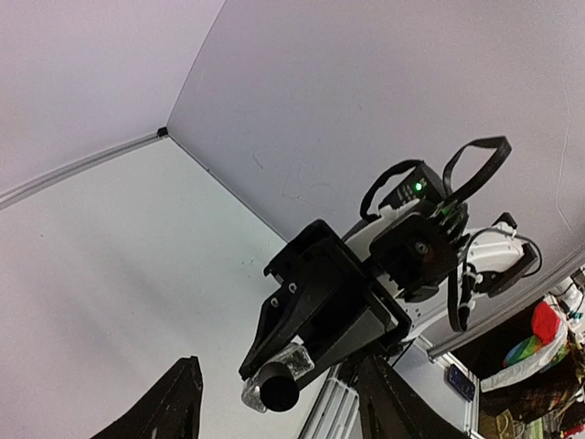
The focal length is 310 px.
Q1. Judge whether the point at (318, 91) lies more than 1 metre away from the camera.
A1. No

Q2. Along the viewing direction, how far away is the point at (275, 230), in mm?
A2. 851 millimetres

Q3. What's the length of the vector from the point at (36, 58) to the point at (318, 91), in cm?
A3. 56.8 centimetres

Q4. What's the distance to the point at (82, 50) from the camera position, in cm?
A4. 42.6 centimetres

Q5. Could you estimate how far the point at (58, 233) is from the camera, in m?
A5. 0.480 metres

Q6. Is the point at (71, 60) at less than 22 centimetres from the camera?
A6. No

